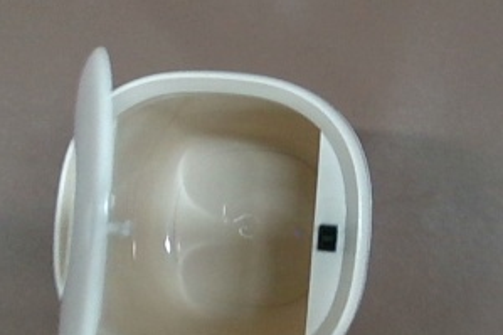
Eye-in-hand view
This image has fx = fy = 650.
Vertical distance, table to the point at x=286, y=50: 0.0 in
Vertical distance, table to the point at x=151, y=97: 4.1 in
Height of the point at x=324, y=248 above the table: 5.1 in
